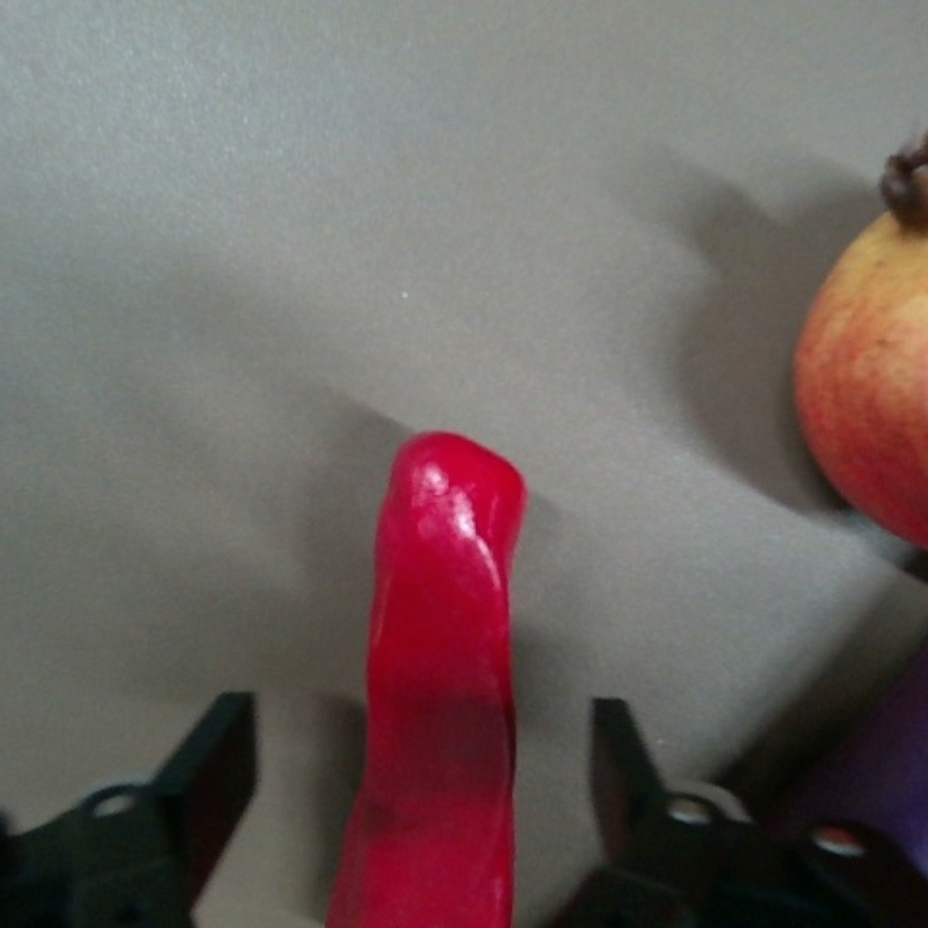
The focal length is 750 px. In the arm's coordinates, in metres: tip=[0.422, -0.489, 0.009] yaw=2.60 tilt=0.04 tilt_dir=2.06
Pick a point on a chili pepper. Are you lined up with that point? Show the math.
Chili pepper: pixel (428, 861)
Where the gripper would land: (423, 755)
Error right in the picture ≈ 0.002 m
Error up in the picture ≈ -0.008 m
Picture right, in the arm's axes = (cos(yaw), sin(yaw)) = (cos(2.60), sin(2.60)) = (-0.857, 0.516)
Picture up, in the arm's axes = (-sin(yaw), cos(yaw)) = (-0.516, -0.857)
Move = error right × picture right + error up × picture up = 0.002 × (-0.857, 0.516) + (-0.008) × (-0.516, -0.857) = (0.002, 0.008) m
New position = tip + move = (0.422, -0.489) + (0.002, 0.008) = (0.424, -0.481) m
Distance to move = √(0.002² + 0.008²) = 0.008 m
Lined up (within 0.02 m)? 0.008 < 0.02, so yes
